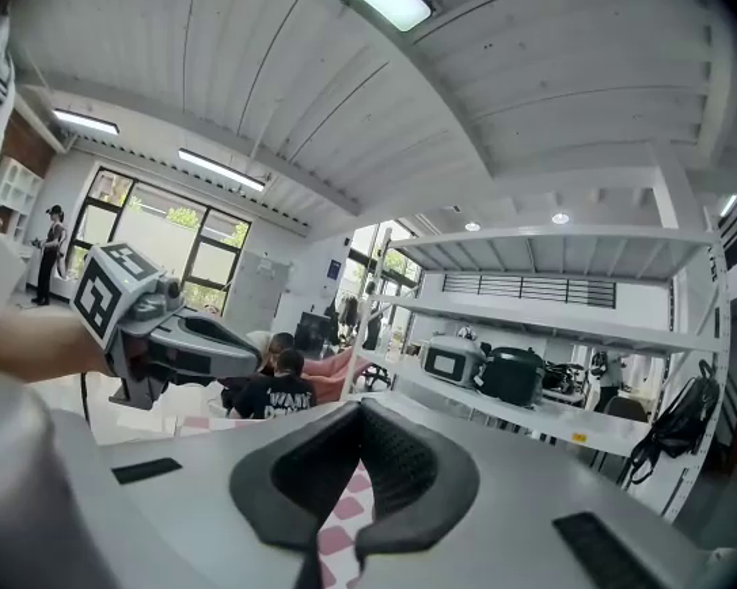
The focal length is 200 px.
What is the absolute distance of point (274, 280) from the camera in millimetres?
3712

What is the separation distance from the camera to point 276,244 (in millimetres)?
3980

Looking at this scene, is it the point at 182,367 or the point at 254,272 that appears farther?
the point at 254,272

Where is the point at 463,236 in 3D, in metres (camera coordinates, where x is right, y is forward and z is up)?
(0.554, 1.118, 0.338)

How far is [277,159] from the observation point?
210.3 cm

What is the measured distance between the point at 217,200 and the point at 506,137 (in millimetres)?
4475

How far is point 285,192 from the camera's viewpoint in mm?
3010

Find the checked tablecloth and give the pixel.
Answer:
[341, 525]

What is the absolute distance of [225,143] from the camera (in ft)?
5.50

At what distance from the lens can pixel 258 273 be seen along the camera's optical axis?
11.496ft

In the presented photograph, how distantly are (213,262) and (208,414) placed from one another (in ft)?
10.34

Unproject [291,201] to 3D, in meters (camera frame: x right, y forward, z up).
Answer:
(-1.357, 3.313, 1.645)

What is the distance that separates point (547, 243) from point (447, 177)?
146.1 cm

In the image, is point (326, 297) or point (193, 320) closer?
point (193, 320)

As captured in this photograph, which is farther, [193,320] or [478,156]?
[478,156]

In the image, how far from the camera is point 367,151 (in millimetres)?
1870

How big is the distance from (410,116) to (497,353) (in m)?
1.83

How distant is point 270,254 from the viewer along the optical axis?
390.1cm
